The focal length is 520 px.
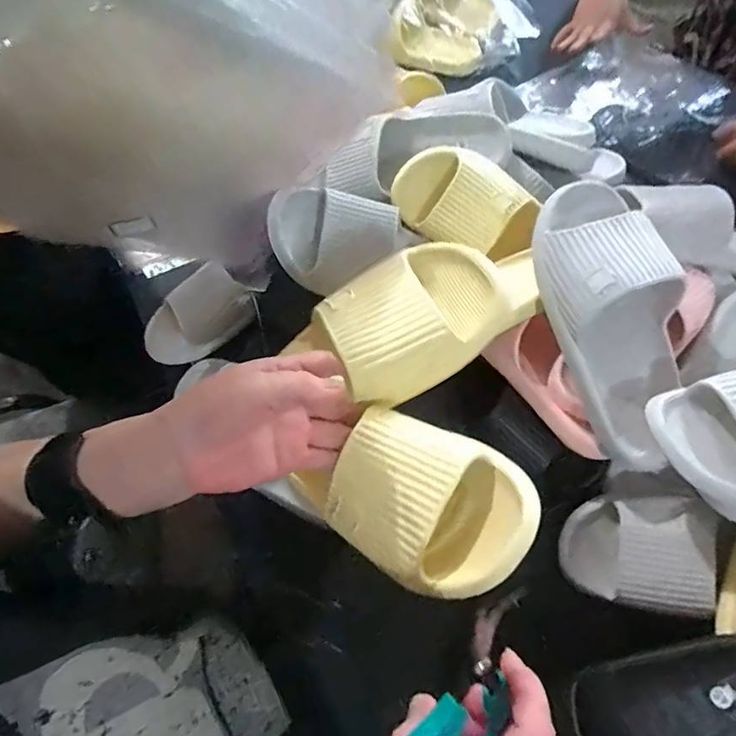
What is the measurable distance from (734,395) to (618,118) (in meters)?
0.56

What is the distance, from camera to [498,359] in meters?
0.53

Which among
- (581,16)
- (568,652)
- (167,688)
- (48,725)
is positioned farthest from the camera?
(581,16)

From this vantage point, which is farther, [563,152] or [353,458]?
[563,152]

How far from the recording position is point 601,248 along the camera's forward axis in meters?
0.46

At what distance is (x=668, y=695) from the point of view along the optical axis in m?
0.41

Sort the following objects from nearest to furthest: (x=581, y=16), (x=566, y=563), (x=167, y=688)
(x=167, y=688) < (x=566, y=563) < (x=581, y=16)

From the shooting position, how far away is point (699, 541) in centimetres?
47.0

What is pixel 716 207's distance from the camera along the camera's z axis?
1.756 feet

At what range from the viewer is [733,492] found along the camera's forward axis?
1.324 feet

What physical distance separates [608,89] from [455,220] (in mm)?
565

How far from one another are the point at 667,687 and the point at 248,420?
0.39 meters

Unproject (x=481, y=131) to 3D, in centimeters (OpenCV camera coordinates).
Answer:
(13.4, -27.9, 61.2)

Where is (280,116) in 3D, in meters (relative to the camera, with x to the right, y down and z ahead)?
(-0.076, -0.218, 0.449)

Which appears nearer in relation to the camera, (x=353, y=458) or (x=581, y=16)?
(x=353, y=458)

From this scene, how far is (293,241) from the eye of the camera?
527mm

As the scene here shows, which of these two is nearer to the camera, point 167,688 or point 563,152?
point 167,688

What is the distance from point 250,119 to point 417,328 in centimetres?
24.3

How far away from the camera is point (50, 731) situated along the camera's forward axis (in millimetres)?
202

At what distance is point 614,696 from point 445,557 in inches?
8.65

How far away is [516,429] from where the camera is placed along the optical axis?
21.60 inches

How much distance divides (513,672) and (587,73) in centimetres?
98.4

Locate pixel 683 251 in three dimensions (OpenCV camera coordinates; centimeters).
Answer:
(33.6, -12.4, 55.3)
